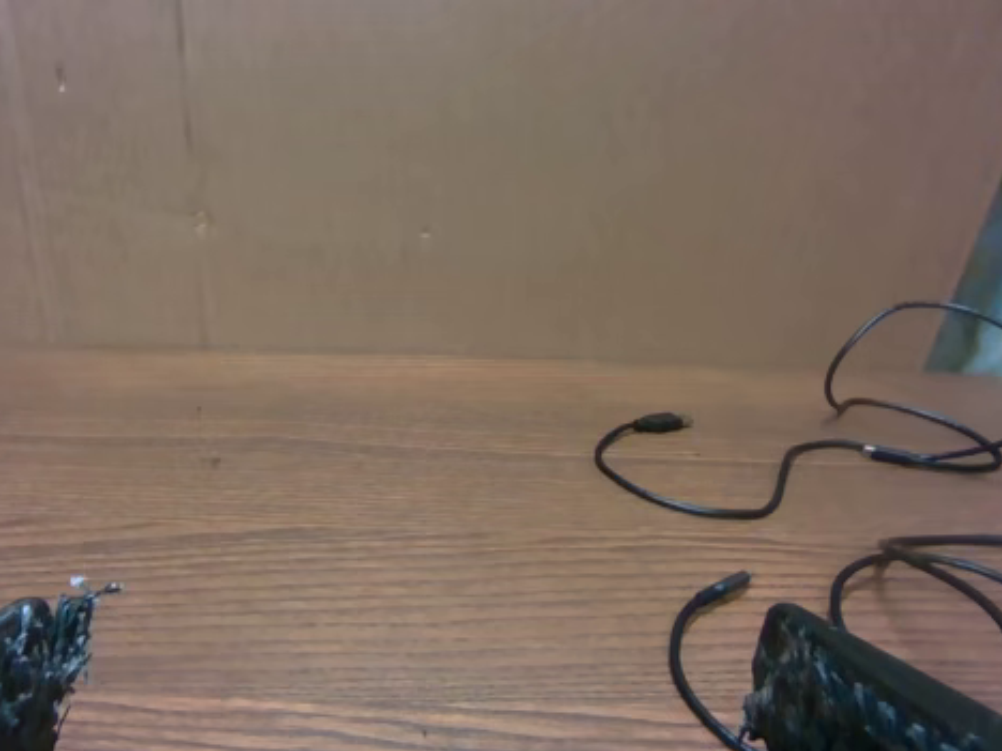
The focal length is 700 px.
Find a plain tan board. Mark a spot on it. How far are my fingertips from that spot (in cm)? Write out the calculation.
Where the fingertips would meet: pixel (418, 636), depth ≈ 9.5 cm
Plain tan board: pixel (604, 180), depth ≈ 56.9 cm
Ahead = object depth − fingertip depth = 56.9 − 9.5 = 47.4 cm
Right of the fingertips ≈ 15.2 cm
Down from the fingertips ≈ -20.0 cm
Distance = √(ahead² + right² + down²) = √(47.4² + 15.2² + (-20.0)²) = 53.6 cm
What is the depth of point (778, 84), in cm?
53.6
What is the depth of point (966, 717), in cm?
6.3
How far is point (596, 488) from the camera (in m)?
0.448
